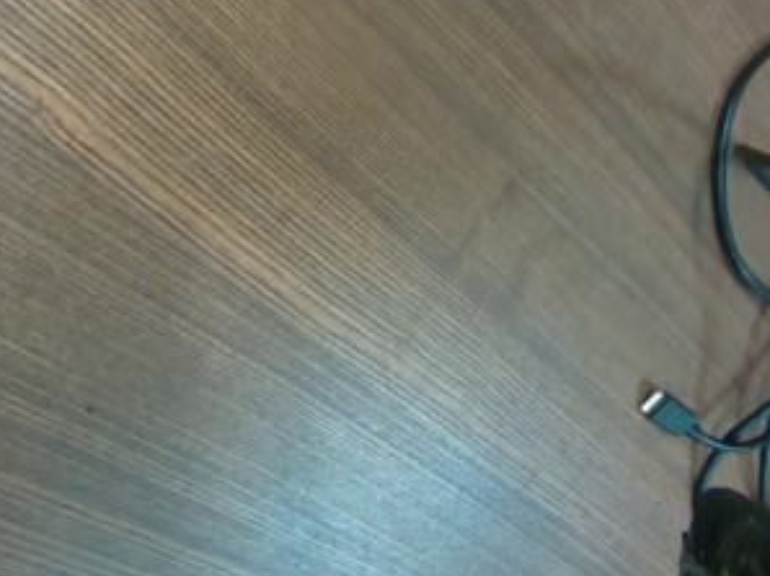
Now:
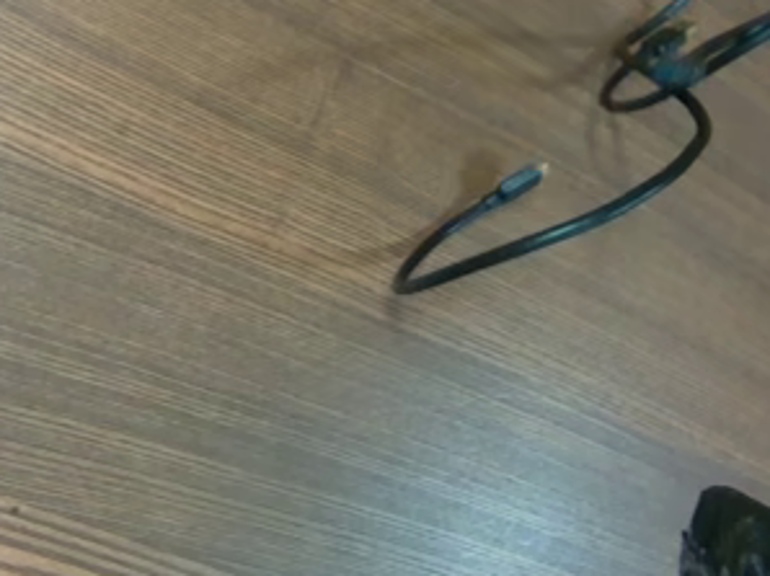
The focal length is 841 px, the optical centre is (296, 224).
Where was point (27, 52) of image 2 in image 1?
[207, 110]
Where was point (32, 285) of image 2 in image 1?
[148, 380]
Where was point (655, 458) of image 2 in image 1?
out of view
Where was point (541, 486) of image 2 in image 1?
out of view
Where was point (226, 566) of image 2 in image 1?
out of view
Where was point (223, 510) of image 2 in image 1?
out of view
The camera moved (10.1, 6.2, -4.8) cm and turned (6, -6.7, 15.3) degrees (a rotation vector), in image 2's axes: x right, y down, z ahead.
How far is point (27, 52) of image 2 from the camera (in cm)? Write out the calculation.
Same point in image 1: (207, 110)
Lens distortion: small
Corrected for the turn = (207, 110) rotated by (-6, 6.7, -15.3) degrees = (290, 212)
Parallax in x = 290 - 27 = 263 px
Pixels from centre = 290 - 296 = -6 px
Depth = (focal length · move right - pixels from centre · move ahead) / parallax = (841 · 10.1 - (-6) · (-4.8)) / 263 = (8494.1 - 28.8) / 263 = 8465.3 / 263 = 32.2 cm
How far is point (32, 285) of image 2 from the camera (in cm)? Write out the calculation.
Same point in image 1: (148, 380)
Lens distortion: small
Corrected for the turn = (148, 380) rotated by (-6, 6.7, -15.3) degrees = (303, 491)
Parallax in x = 303 - 32 = 271 px
Pixels from centre = 303 - 296 = 7 px
Depth = (focal length · move right - pixels from centre · move ahead) / parallax = (841 · 10.1 - 7 · (-4.8)) / 271 = (8494.1 - (-33.6)) / 271 = 8527.7 / 271 = 31.5 cm
